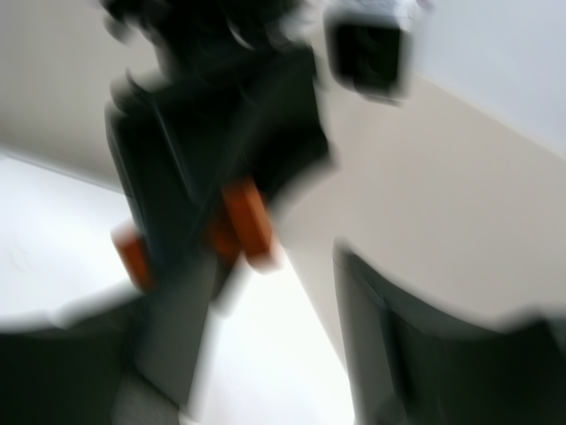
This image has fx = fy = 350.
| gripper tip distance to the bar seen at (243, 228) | 2.0 centimetres |
